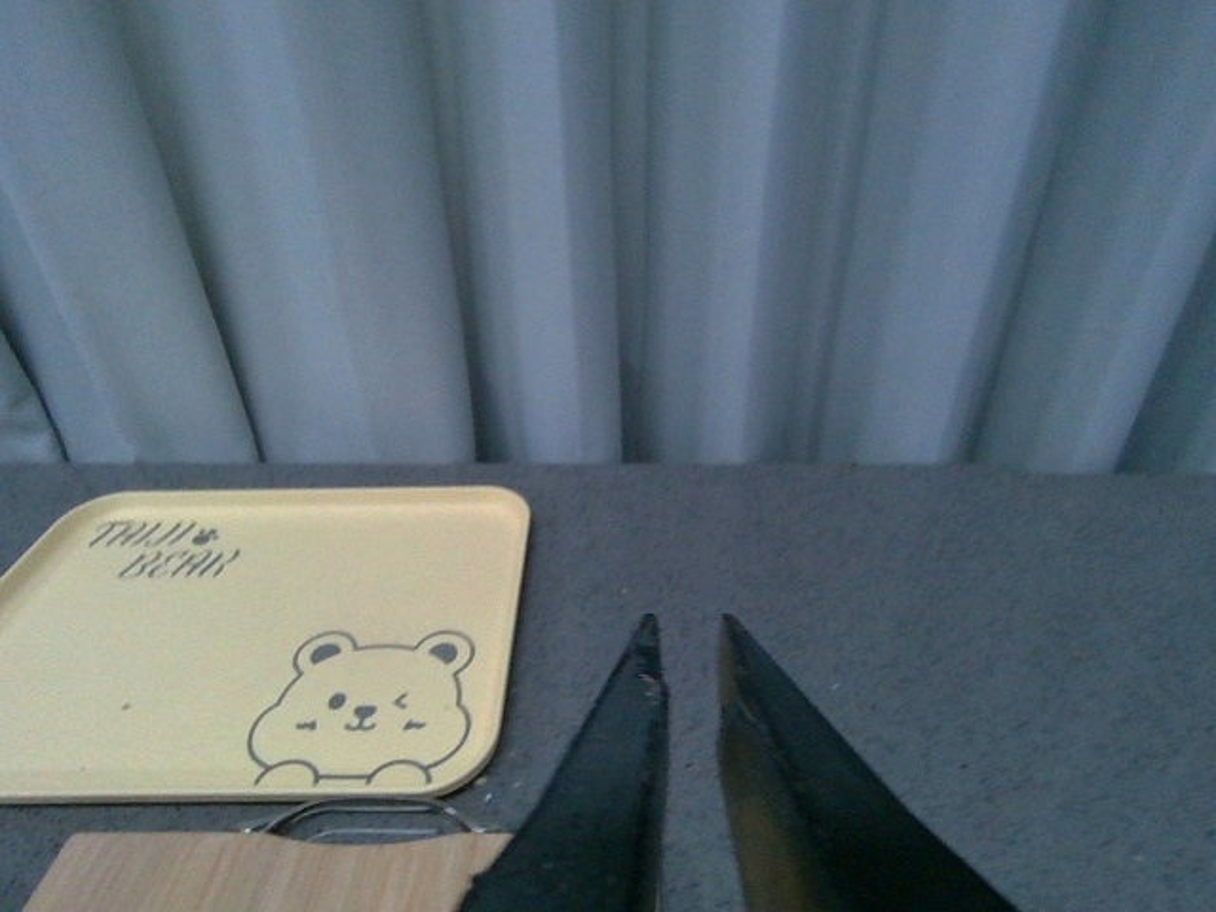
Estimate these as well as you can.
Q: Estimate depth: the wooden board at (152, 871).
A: 293 millimeters
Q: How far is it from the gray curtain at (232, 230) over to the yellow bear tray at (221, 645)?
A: 258 millimeters
